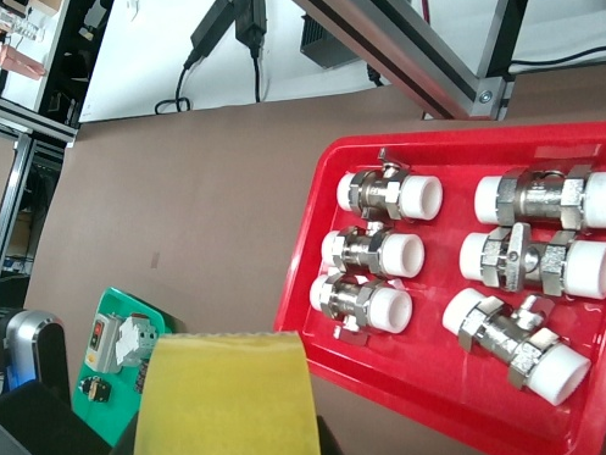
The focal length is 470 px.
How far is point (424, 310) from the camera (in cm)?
44.7
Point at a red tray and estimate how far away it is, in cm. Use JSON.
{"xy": [416, 373], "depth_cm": 43.9}
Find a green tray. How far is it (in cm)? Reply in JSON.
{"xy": [107, 417], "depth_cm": 83.8}
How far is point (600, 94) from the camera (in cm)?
37.9
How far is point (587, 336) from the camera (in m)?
0.344
